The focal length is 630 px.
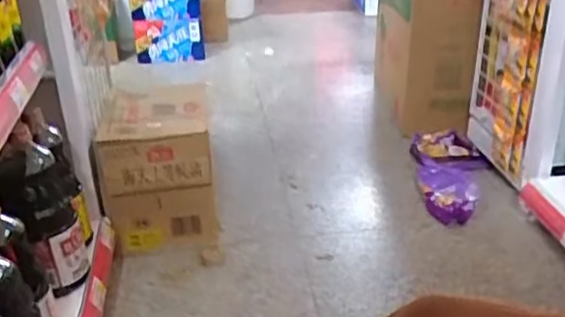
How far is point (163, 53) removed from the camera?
87.14 inches

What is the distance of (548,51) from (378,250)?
0.538 metres

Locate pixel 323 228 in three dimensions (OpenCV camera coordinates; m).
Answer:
(0.093, 0.158, 1.418)

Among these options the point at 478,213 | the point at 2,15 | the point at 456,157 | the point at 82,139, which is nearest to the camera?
the point at 2,15

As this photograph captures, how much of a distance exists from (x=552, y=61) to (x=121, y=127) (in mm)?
887

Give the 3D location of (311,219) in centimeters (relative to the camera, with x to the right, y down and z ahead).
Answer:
(6.5, 14.0, 143.2)

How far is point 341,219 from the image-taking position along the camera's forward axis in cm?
143.3

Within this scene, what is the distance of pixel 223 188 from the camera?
61.93 inches

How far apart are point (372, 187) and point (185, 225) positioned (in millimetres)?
453

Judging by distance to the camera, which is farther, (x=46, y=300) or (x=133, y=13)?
(x=133, y=13)

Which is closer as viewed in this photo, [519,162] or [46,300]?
[46,300]

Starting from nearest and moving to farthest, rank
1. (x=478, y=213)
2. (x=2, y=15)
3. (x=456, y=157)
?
(x=2, y=15), (x=478, y=213), (x=456, y=157)

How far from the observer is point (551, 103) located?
1.339m

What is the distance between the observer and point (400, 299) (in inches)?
47.03

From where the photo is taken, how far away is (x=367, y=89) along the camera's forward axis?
7.083 ft

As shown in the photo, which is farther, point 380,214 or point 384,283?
point 380,214

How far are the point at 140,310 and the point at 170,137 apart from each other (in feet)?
1.079

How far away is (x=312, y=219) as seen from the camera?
4.696ft

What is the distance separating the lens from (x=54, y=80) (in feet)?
3.747

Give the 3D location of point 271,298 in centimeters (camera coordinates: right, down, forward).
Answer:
(-2.1, 26.4, 119.2)

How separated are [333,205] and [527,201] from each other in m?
0.427

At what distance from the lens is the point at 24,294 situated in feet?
2.750

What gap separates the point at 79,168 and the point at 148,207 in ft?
0.507
